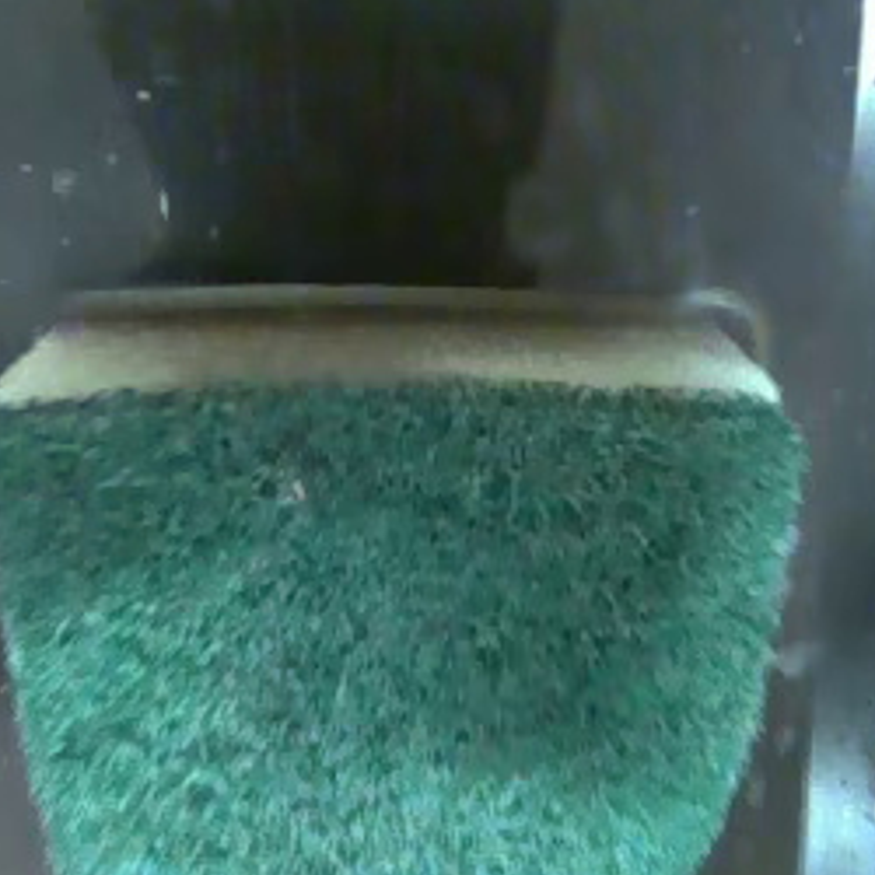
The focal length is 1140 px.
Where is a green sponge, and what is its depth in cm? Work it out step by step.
Pixel: (393, 530)
Edge pixels: (28, 750), (745, 745)
Size in the image = sqrt((745 - 28)^2 + (750 - 745)^2) = 717 px
Actual size ≈ 5.3 cm
Depth = focal length * actual size / size in the image = 1140 * 5.3 / 717 = 8.4 cm
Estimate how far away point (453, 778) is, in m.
0.085
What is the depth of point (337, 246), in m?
0.097
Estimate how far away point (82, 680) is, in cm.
8.0
